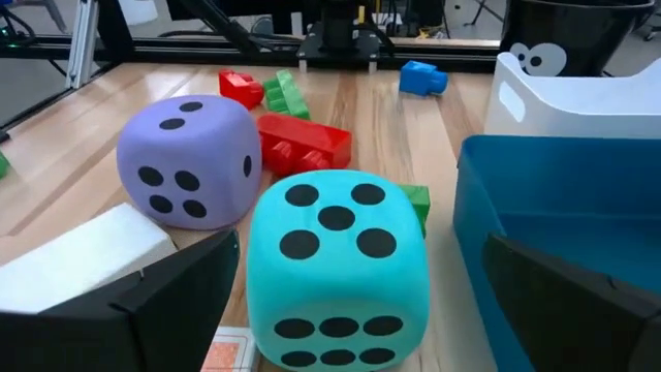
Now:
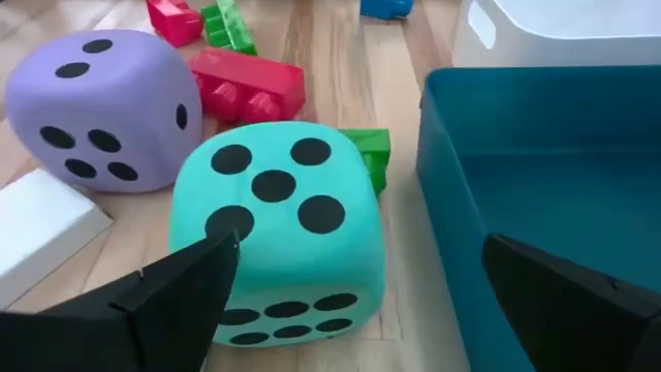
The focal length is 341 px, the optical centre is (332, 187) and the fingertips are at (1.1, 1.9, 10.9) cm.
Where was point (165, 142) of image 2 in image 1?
[234, 185]
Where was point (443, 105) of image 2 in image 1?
[479, 164]
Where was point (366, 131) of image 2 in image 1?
[407, 186]
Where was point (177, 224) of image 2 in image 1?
[255, 243]
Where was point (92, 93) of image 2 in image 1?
[184, 142]
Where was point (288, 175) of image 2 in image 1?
[348, 211]
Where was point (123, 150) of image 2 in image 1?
[200, 189]
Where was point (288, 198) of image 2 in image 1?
[348, 228]
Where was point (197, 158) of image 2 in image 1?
[273, 193]
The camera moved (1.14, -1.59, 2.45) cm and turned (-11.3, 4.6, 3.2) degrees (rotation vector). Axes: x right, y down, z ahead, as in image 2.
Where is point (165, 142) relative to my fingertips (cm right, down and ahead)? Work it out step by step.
Match in image 1: (234, 185)
Lens distortion: small
Without the rotation = (234, 185) rotated by (11.3, -4.6, -3.2) degrees = (199, 122)
Shift in x = 199 − 165 = 34 px
Pixels from centre = 199 − 332 = -133 px
Depth = (focal length × move right − pixels from centre × move ahead) ÷ shift = (341 × 1.14 − (-133) × 2.45) ÷ 34 = (388.74 − (-325.85)) ÷ 34 = 714.59 ÷ 34 = 21.0 cm
Right of the camera = (x − centre x) × depth ÷ focal length = (165 − 332) × 21.0 ÷ 341 = -10.3 cm
Down from the camera = (y − centre y) × depth ÷ focal length = (142 − 187) × 21.0 ÷ 341 = -2.8 cm
From the fingertips = (right, down, depth) − fingertips = (-10.3, -2.8, 21.0) − (1.1, 1.9, 10.9) = (-11.4, -4.7, 10.1) cm
Would the fingertips close on that exact spot? no
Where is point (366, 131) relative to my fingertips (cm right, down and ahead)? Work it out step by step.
Match in image 1: (407, 186)
Lens distortion: small
Without the rotation = (407, 186) rotated by (11.3, -4.6, -3.2) degrees = (378, 115)
Shift in y = 115 − 131 = -16 px
Pixels from centre = 115 − 187 = -72 px
Depth = (focal length × move down − pixels from centre × move ahead) ÷ shift = (341 × (-1.59) − (-72) × 2.45) ÷ (-16) = (-542.19 − (-176.4)) ÷ (-16) = -365.79 ÷ (-16) = 22.9 cm
Right of the camera = (x − centre x) × depth ÷ focal length = (366 − 332) × 22.9 ÷ 341 = 2.3 cm
Down from the camera = (y − centre y) × depth ÷ focal length = (131 − 187) × 22.9 ÷ 341 = -3.8 cm
From the fingertips = (right, down, depth) − fingertips = (2.3, -3.8, 22.9) − (1.1, 1.9, 10.9) = (1.2, -5.7, 12.0) cm
Would the fingertips close on that exact spot? no
